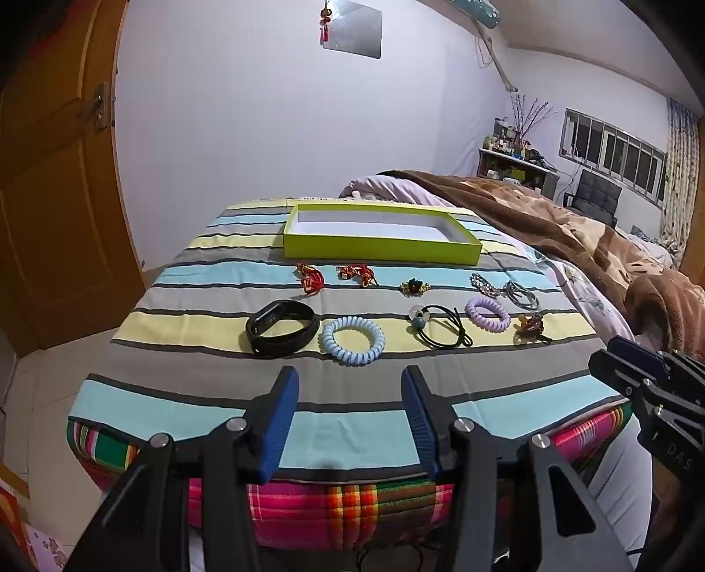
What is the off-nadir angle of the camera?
57°
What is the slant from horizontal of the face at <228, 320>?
0°
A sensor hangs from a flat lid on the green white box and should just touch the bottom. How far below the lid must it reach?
0.03 m
